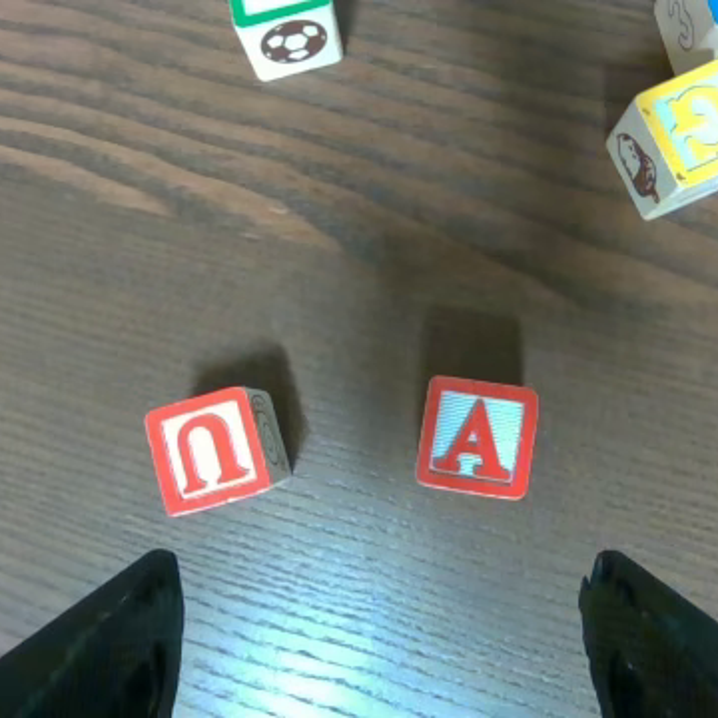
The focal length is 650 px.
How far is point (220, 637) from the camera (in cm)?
20.5
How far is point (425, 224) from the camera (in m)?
0.213
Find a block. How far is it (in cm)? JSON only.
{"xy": [689, 138], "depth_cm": 17.9}
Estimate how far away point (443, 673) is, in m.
0.199
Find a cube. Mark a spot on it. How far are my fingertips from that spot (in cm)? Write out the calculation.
Where the fingertips would meet: at (371, 589), depth ≈ 9.5 cm
Cube: at (220, 457), depth ≈ 17.9 cm
Forward = object depth - fingertip depth = 17.9 - 9.5 = 8.4 cm
Right of the fingertips ≈ -4.3 cm
Down from the fingertips ≈ -0.7 cm
Straight-line distance = √(forward² + right² + down²) = √(8.4² + (-4.3)² + (-0.7)²) = 9.5 cm
